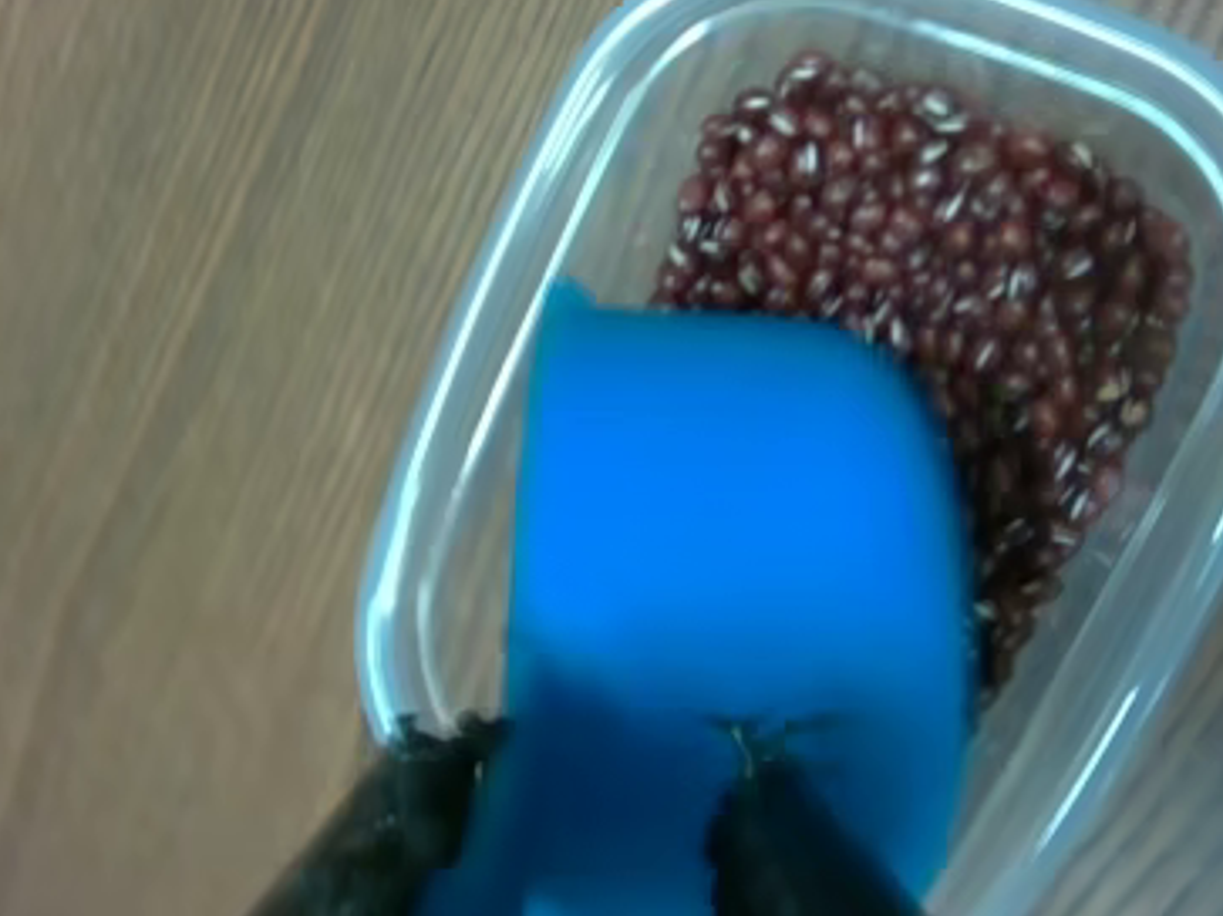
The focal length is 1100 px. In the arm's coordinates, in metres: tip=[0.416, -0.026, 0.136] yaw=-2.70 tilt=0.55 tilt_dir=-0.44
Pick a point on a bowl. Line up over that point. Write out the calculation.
Bowl: pixel (918, 11)
Spot straight below the gripper: (640, 767)
Offset right in the image ≈ 0.017 m
Offset up in the image ≈ 0.089 m
Image right, in the arm's axes = (cos(yaw), sin(yaw)) = (cos(-2.70), sin(-2.70)) = (-0.904, -0.427)
Image up, in the arm's axes = (-sin(yaw), cos(yaw)) = (0.427, -0.904)
Move = offset right × image right + offset up × image up = 0.017 × (-0.904, -0.427) + 0.089 × (0.427, -0.904) = (0.023, -0.088) m
Goal = tip + move = (0.416, -0.026) + (0.023, -0.088) = (0.439, -0.114) m
Distance to move = √(0.023² + (-0.088)²) = 0.091 m
Lined up to begin with (within 0.02 m)? 0.091 ≥ 0.02, so no
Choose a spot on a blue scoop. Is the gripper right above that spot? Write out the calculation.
Blue scoop: pixel (739, 547)
Spot straight below the gripper: (640, 767)
Offset right in the image ≈ 0.006 m
Offset up in the image ≈ 0.019 m
Image right, in the arm's axes = (cos(yaw), sin(yaw)) = (cos(-2.70), sin(-2.70)) = (-0.904, -0.427)
Image up, in the arm's axes = (-sin(yaw), cos(yaw)) = (0.427, -0.904)
Move = offset right × image right + offset up × image up = 0.006 × (-0.904, -0.427) + 0.019 × (0.427, -0.904) = (0.003, -0.020) m
Goal = tip + move = (0.416, -0.026) + (0.003, -0.020) = (0.419, -0.046) m
Distance to move = √(0.003² + (-0.020)²) = 0.02022 m
Lined up (within 0.02 m)? 0.02022 ≥ 0.02, so no
